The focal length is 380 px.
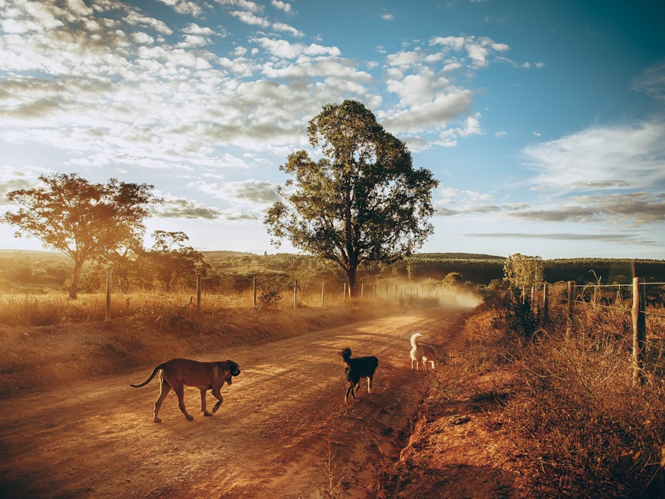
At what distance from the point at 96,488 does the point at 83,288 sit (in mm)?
22643

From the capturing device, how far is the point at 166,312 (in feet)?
40.3

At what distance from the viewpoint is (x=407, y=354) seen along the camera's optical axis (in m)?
11.5

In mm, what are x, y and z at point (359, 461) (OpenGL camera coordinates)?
(351, -2739, -4934)

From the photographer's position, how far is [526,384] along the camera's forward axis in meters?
5.62

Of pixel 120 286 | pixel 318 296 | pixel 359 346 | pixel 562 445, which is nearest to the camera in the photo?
pixel 562 445

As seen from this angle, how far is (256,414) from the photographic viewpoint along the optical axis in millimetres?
6216

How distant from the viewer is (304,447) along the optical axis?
200 inches

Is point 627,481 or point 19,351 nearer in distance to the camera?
point 627,481

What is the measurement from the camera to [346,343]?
13.0 metres

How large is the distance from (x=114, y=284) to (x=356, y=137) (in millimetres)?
18058

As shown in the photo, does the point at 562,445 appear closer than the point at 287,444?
Yes

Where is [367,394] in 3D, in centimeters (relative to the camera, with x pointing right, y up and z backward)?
(70, -287, -755)

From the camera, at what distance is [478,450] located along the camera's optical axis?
486 centimetres

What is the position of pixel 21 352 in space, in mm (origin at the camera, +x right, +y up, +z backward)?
(-6737, -2239, -8485)

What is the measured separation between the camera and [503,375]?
7816 mm

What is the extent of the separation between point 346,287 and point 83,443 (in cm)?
2650

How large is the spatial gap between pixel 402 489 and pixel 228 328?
33.6 ft

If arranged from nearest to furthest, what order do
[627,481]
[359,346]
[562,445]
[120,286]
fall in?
1. [627,481]
2. [562,445]
3. [359,346]
4. [120,286]

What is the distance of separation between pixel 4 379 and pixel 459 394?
28.8 feet

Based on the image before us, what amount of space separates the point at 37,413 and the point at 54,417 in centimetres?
44

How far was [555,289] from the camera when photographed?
51.6 feet

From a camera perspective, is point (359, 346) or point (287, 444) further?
point (359, 346)
